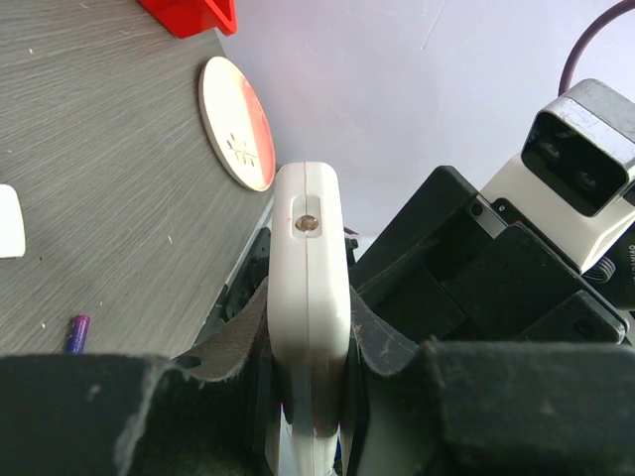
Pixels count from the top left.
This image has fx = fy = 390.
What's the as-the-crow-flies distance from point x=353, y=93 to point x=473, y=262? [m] 0.576 m.
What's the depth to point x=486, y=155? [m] 0.721 m.
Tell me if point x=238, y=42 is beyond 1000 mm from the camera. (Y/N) N.
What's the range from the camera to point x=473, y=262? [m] 0.183 m.
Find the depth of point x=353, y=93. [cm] 69.2 cm.
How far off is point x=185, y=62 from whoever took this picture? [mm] 508 mm.
